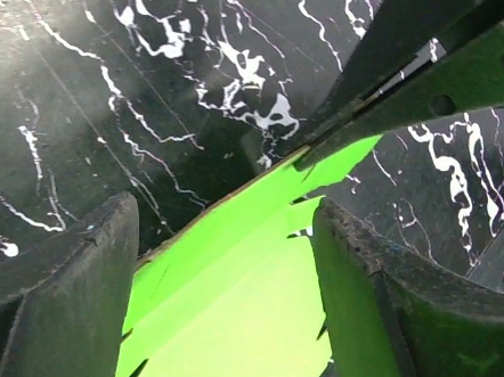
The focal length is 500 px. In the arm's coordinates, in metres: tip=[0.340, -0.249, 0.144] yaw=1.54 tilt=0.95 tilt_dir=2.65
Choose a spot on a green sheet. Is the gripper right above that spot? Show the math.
Green sheet: at (235, 318)
Spot straight below the gripper: (96, 162)
Error right in the image ≈ 0.078 m
Error up in the image ≈ -0.096 m
Image right, in the arm's axes = (cos(yaw), sin(yaw)) = (cos(1.54), sin(1.54)) = (0.031, 1.000)
Image up, in the arm's axes = (-sin(yaw), cos(yaw)) = (-1.000, 0.031)
Move = error right × image right + error up × image up = 0.078 × (0.031, 1.000) + (-0.096) × (-1.000, 0.031) = (0.098, 0.075) m
Goal = tip + move = (0.340, -0.249) + (0.098, 0.075) = (0.438, -0.174) m
Length of the move = √(0.098² + 0.075²) = 0.123 m
Lined up (within 0.02 m)? 0.123 ≥ 0.02, so no
